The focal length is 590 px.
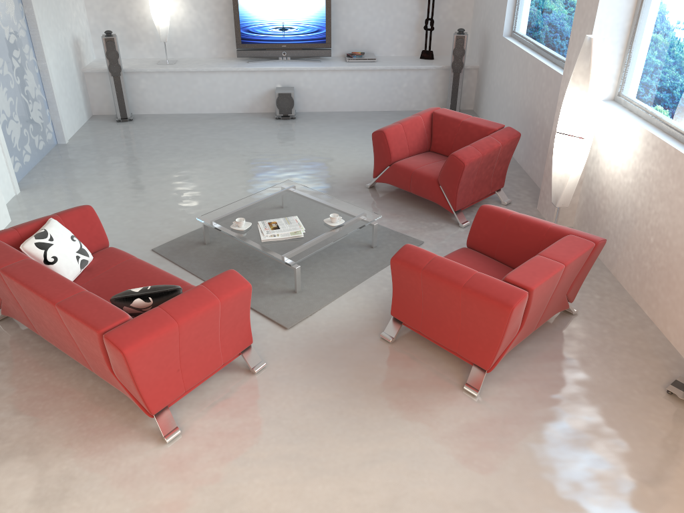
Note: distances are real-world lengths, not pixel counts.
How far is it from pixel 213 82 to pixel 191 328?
5.86 meters

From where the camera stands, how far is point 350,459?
324 centimetres

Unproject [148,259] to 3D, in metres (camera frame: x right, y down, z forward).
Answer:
(-1.64, 0.03, 5.04)

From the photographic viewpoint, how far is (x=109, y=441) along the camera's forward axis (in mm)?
3334

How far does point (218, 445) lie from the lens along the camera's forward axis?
10.9 feet

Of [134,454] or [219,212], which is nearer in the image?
[134,454]

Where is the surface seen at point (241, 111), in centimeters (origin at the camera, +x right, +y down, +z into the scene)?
(-145, -209, 856)

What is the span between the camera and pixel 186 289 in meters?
3.94

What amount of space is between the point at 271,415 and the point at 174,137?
5124 mm

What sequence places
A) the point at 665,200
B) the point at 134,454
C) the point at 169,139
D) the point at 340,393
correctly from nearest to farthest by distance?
the point at 134,454, the point at 340,393, the point at 665,200, the point at 169,139

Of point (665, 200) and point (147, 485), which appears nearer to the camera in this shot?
point (147, 485)

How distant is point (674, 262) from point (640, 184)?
70cm

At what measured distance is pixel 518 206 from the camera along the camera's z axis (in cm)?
597

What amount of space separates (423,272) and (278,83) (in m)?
5.52

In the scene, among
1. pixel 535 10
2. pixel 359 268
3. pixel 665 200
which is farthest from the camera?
pixel 535 10

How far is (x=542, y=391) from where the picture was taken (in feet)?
12.1

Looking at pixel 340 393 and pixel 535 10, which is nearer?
pixel 340 393

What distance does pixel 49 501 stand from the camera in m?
3.00

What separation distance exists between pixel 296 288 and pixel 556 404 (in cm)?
203

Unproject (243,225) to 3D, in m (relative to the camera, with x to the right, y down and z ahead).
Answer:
(-0.81, -0.26, 4.90)

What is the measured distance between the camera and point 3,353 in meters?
3.97

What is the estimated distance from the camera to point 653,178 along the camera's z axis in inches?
168

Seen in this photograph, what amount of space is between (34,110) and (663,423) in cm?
690
